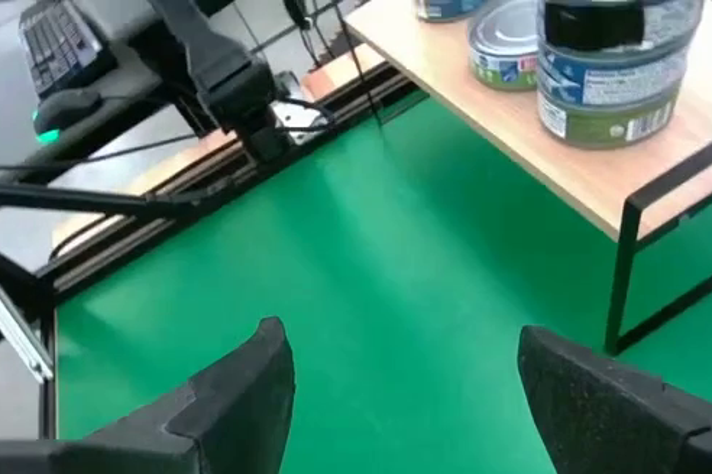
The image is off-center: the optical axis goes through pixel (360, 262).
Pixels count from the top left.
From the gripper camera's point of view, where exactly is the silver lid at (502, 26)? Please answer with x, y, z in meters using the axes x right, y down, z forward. (0.103, -0.180, 0.355)
